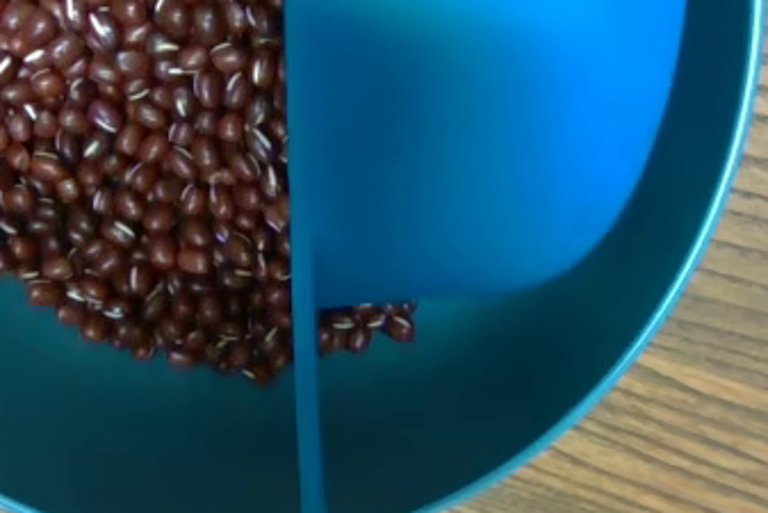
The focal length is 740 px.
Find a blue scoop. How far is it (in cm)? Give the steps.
Pixel: (479, 51)
Endpoints: (290, 124), (657, 124)
Size in the image = 657 − 290 = 367 px
Actual size ≈ 7.0 cm
Distance from the camera = focal length × actual size ÷ size in the image = 740 × 7.0 ÷ 367 = 14.1 cm
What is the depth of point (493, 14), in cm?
14.4
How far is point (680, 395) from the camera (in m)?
0.234
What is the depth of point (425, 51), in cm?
15.0
